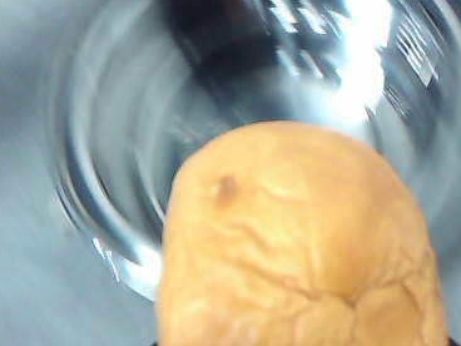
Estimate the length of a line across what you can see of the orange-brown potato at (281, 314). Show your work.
Actual span ≈ 5.1 cm
Endpoints: (157, 314), (445, 314)
Span in pixels = 445 - 157 = 288 px
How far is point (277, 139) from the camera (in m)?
0.11
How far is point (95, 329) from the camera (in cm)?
41.2
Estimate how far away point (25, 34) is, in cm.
46.3
